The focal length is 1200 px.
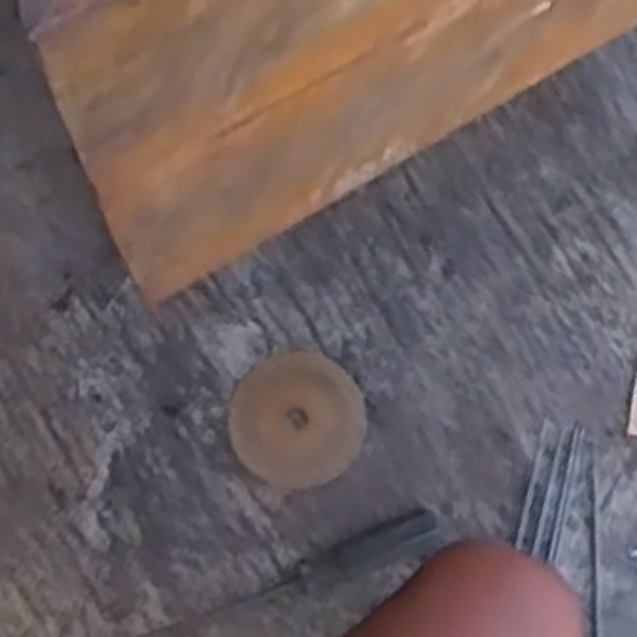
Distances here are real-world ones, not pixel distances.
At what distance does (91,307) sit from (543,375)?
345 millimetres

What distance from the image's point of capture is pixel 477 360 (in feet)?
2.987

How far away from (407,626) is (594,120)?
1.522 feet

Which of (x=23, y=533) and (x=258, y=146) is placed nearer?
(x=258, y=146)

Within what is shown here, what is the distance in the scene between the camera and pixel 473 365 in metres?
0.910

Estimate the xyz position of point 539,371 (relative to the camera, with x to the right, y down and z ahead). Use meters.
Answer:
(0.169, 0.040, 0.906)

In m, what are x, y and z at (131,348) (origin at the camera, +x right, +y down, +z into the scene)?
(-0.138, 0.022, 0.902)

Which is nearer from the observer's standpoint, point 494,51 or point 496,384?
point 494,51

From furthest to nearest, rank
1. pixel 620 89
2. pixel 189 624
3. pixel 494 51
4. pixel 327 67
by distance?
pixel 620 89
pixel 189 624
pixel 494 51
pixel 327 67

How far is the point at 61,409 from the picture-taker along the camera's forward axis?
896mm

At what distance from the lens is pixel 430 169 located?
0.947 m

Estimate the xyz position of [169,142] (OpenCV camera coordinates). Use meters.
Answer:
(-0.033, -0.039, 0.268)

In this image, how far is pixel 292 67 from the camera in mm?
269

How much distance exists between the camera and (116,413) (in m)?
0.894

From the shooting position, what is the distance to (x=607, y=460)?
0.886m

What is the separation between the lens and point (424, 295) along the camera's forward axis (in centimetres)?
92.2

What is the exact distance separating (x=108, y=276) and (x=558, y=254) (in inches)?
13.68

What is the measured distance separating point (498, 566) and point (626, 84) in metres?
0.446

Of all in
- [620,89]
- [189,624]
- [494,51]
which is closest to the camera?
[494,51]

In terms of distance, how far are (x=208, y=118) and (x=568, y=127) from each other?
28.82 inches

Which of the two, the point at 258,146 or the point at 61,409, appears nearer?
the point at 258,146

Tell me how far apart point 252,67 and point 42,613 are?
0.683 meters

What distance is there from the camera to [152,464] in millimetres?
889
